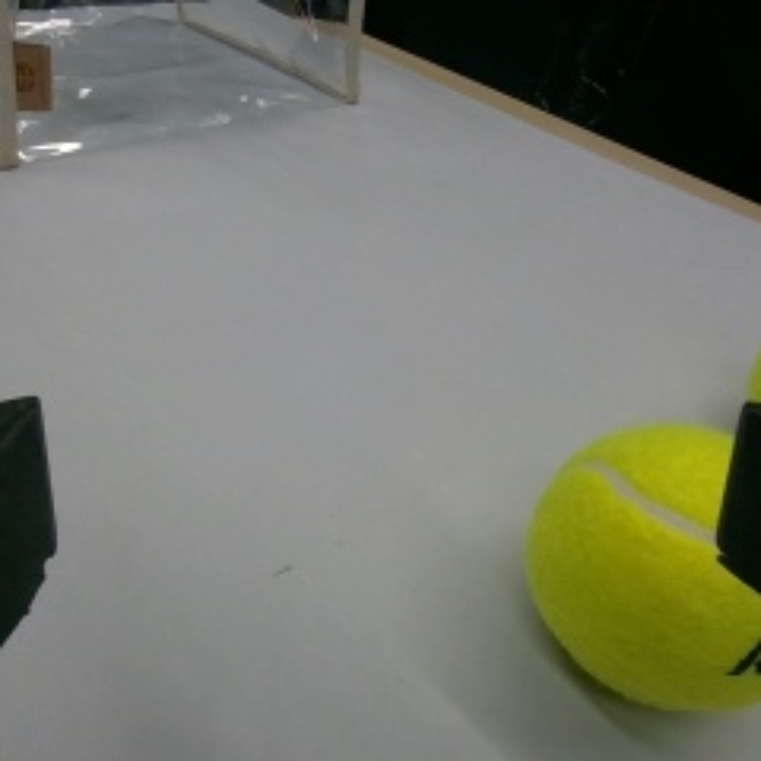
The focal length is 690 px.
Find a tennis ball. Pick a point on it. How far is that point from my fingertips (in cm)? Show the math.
Where the fingertips would meet: pixel (379, 420), depth ≈ 11.2 cm
Tennis ball: pixel (664, 626), depth ≈ 13.9 cm
Forward = object depth - fingertip depth = 13.9 - 11.2 = 2.7 cm
Right of the fingertips ≈ 6.0 cm
Down from the fingertips ≈ 4.4 cm
Straight-line distance = √(forward² + right² + down²) = √(2.7² + 6.0² + 4.4²) = 7.9 cm
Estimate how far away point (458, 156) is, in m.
0.433
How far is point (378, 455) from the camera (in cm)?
22.7
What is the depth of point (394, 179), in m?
0.396
